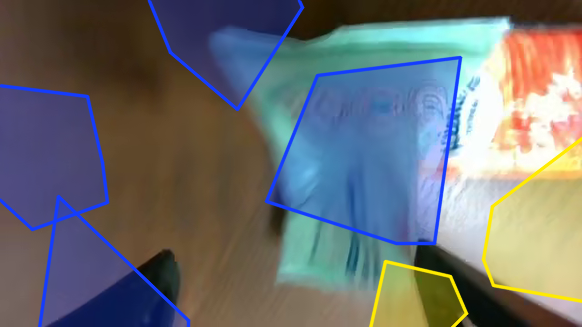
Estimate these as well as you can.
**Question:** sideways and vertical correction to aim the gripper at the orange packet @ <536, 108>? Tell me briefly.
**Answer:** Approximately 0.088 metres to the right and 0.045 metres up.

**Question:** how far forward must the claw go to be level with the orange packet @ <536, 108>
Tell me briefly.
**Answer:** 0.031 metres along the approach axis.

